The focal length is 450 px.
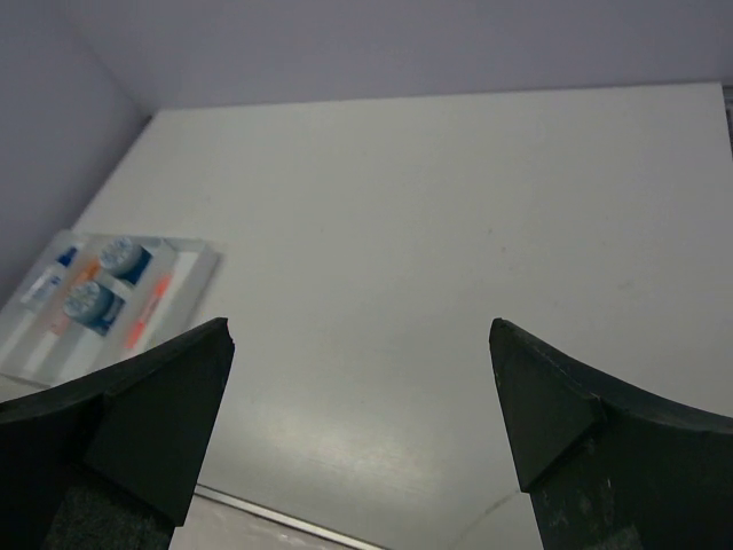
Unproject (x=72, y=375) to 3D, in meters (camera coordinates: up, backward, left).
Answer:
(-0.157, -0.673, 0.460)

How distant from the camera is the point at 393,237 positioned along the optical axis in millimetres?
655

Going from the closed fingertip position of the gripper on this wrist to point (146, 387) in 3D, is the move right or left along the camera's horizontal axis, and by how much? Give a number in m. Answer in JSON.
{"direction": "left", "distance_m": 0.043}

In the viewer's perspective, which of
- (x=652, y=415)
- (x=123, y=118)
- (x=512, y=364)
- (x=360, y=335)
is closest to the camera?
(x=652, y=415)

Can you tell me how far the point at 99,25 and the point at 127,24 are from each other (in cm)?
7.0

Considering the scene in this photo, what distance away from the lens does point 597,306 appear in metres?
0.520

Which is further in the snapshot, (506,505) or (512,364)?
(506,505)

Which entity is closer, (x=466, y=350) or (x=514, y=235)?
(x=466, y=350)

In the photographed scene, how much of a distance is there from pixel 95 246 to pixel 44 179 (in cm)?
20.0

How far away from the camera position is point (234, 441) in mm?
549

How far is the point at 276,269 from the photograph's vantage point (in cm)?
68.2

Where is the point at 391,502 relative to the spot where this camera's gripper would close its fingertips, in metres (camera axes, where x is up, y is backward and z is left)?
(-0.222, -0.317, -0.021)

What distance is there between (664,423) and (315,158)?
78.1 cm

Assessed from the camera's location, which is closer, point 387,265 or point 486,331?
point 486,331

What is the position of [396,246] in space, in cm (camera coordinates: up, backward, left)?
(3.5, -64.5, -2.9)

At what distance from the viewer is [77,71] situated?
0.918 metres

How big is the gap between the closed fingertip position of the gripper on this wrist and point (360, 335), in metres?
0.438

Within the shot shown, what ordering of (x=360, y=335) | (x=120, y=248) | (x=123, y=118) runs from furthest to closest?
1. (x=123, y=118)
2. (x=120, y=248)
3. (x=360, y=335)

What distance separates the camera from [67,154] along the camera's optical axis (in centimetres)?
91.0

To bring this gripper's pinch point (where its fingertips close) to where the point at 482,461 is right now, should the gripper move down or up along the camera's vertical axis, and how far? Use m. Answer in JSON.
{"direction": "down", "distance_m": 0.177}

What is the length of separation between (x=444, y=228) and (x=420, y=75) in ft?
1.032

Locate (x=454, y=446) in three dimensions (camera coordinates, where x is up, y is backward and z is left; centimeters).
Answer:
(-18.7, -48.0, -8.3)

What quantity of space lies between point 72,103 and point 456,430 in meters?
0.977

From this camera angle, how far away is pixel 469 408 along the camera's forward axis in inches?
19.55

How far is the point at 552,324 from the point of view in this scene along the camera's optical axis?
0.522m

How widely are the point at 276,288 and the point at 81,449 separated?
0.595 metres

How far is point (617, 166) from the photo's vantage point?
0.618 meters
